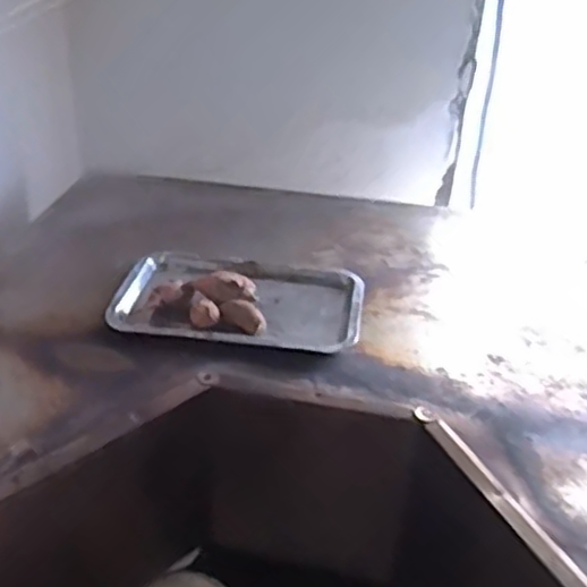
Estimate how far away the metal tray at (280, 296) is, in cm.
98.5
